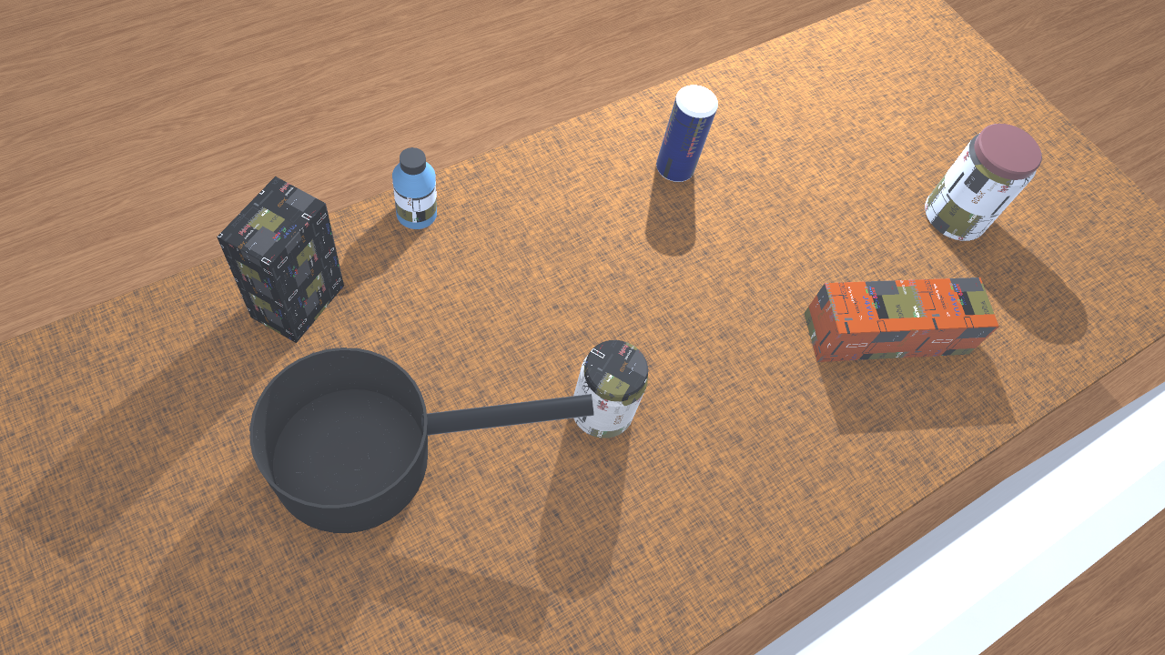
How far is pixel <331, 202> away from the jar at <612, 387>? (Unit: cm) 123.9 cm.
How far is pixel <691, 101> away from the can at <686, 132>? (Unit: cm) 3.9 cm.
How far is pixel <930, 473> away from the box at <283, 258>? (Unit: cm) 75.7 cm.
How far is the bottle at <414, 189> away from pixel <549, 363>? (Unit: cm) 25.8 cm.
How far is pixel <949, 93> away from pixel <1155, 639>? (Unit: cm) 115.3 cm.
